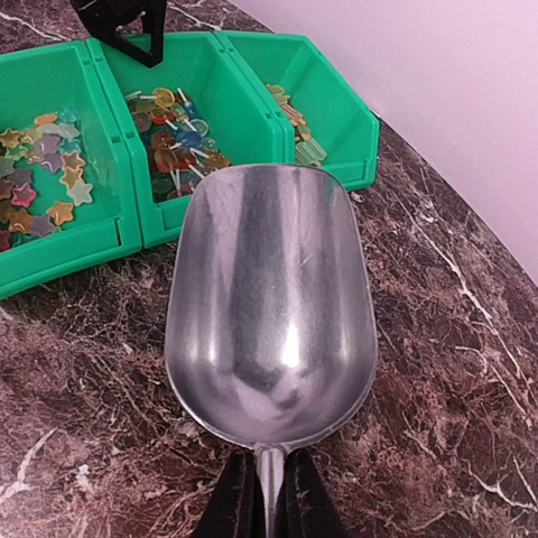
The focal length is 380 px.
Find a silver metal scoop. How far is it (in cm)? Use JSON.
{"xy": [271, 341], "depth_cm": 10.0}
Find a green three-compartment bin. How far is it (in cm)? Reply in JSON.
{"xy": [224, 70], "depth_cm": 30.4}
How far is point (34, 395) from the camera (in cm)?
21.0
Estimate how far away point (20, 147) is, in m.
0.268
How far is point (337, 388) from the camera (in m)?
0.095
